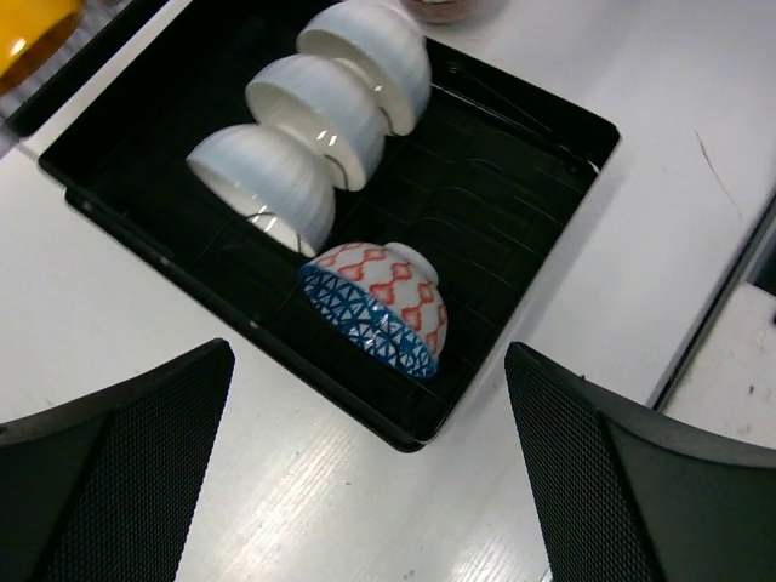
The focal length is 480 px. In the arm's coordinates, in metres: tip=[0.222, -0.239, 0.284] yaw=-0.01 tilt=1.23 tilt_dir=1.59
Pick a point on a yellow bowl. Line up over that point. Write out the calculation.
Yellow bowl: pixel (36, 27)
Spot straight below the gripper: (402, 420)
Error right in the picture ≈ -0.263 m
Error up in the picture ≈ 0.262 m
Picture right, in the arm's axes = (cos(yaw), sin(yaw)) = (cos(-0.01), sin(-0.01)) = (1.000, -0.010)
Picture up, in the arm's axes = (-sin(yaw), cos(yaw)) = (0.010, 1.000)
Move = error right × picture right + error up × picture up = -0.263 × (1.000, -0.010) + 0.262 × (0.010, 1.000) = (-0.260, 0.265) m
Target = tip + move = (0.222, -0.239) + (-0.260, 0.265) = (-0.038, 0.026) m
Length of the move = √((-0.260)² + 0.265²) = 0.371 m
Already lined up (within 0.02 m)? 0.371 ≥ 0.02, so no
